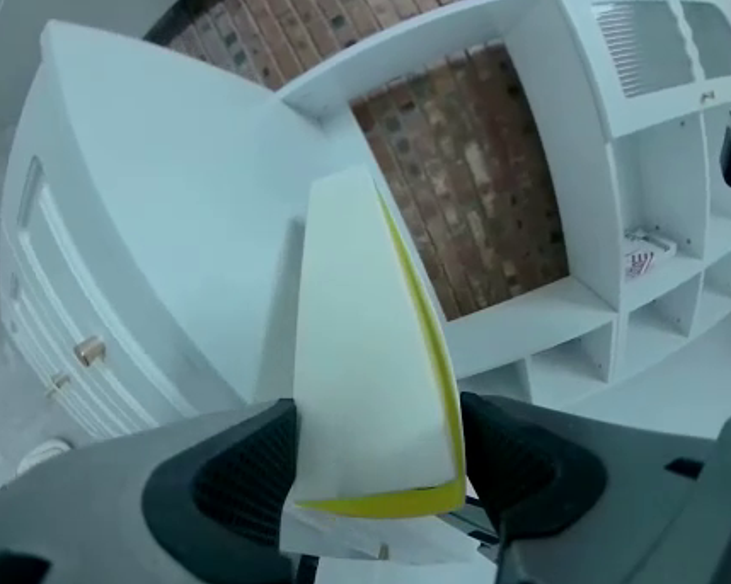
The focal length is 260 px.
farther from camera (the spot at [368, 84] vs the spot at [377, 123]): the spot at [377, 123]
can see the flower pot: no
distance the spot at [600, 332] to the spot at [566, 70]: 637 mm
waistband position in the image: no waistband in this image
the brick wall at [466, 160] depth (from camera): 624 mm
